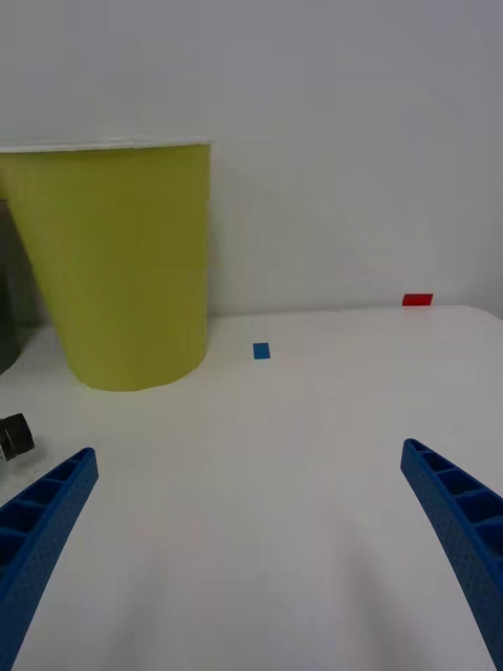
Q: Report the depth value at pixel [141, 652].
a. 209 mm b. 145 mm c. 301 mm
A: a.
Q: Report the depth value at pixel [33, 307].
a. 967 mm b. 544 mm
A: b.
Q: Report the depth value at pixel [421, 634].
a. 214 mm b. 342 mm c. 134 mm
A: a.
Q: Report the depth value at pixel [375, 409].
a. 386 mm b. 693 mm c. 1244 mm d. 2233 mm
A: a.
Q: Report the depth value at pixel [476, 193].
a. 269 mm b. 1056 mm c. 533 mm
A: c.
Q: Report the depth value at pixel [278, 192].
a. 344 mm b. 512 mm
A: b.
